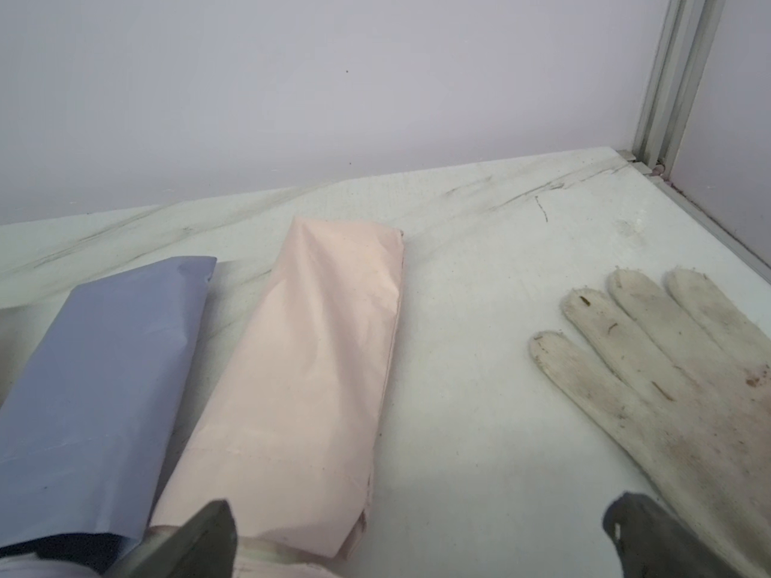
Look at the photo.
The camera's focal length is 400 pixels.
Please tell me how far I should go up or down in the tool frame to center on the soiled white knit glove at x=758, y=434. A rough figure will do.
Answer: Down 4 cm
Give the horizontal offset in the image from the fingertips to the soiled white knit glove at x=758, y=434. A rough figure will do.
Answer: Right 15 cm
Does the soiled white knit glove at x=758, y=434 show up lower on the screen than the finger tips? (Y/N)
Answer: N
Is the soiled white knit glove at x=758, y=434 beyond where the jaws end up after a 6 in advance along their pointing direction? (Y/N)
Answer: N
